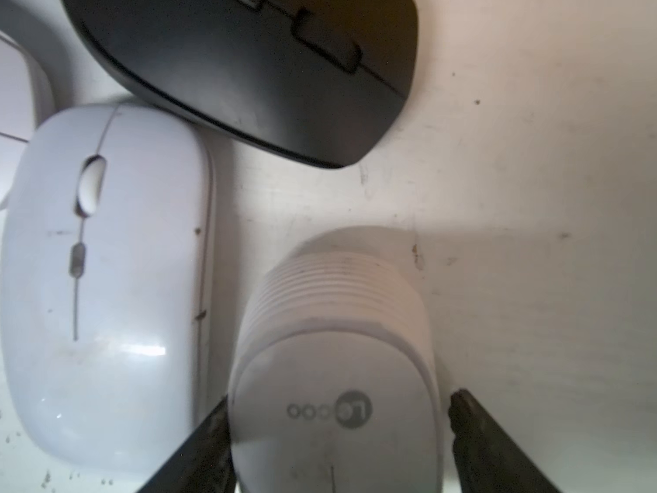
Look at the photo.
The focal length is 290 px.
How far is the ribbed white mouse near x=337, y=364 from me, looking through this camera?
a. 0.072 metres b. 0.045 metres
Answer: a.
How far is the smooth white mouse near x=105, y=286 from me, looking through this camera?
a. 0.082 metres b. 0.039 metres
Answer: a.
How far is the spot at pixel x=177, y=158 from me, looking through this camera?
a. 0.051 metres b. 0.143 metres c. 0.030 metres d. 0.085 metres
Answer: d.
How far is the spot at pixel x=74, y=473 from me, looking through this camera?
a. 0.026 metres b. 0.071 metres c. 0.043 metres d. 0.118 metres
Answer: d.
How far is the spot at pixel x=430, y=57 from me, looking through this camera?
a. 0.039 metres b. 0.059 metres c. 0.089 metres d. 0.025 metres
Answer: c.
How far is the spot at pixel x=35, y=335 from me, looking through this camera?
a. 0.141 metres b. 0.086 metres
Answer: b.
